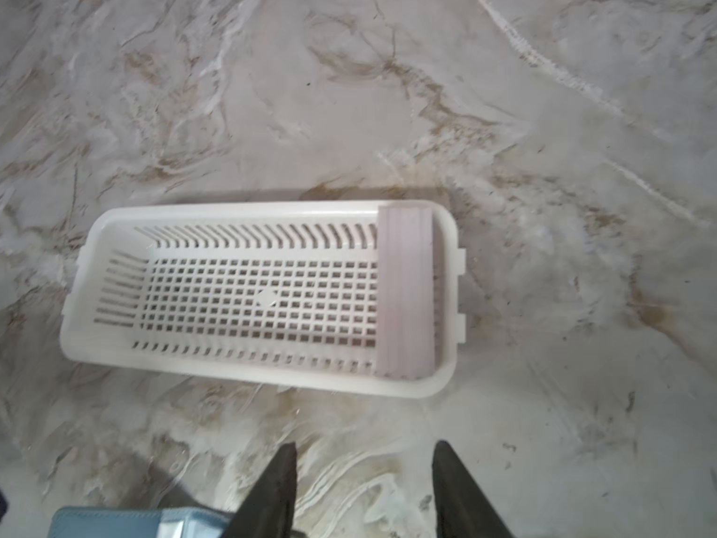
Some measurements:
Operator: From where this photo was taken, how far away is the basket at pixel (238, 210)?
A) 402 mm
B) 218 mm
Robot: B
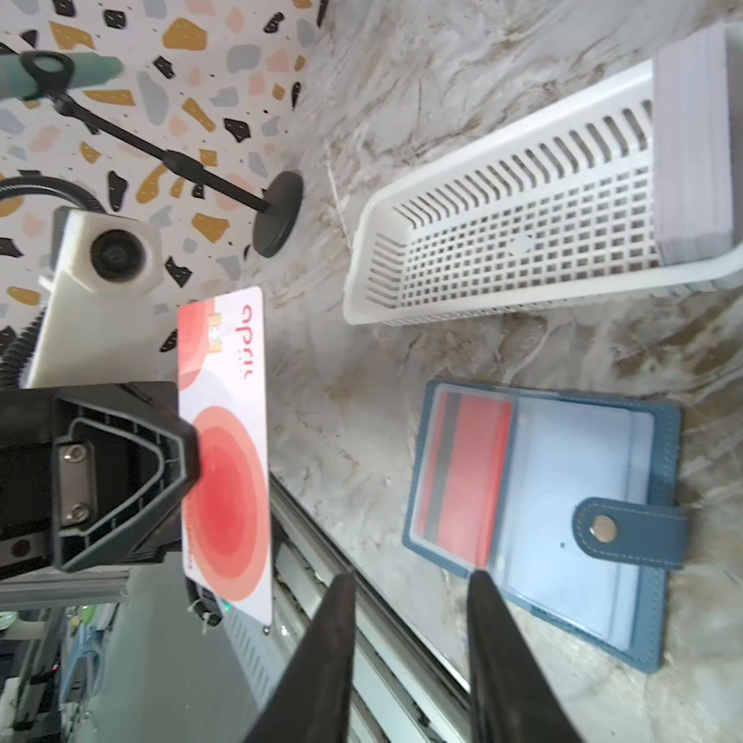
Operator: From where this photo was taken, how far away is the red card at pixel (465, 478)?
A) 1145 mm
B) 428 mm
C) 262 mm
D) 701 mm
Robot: C
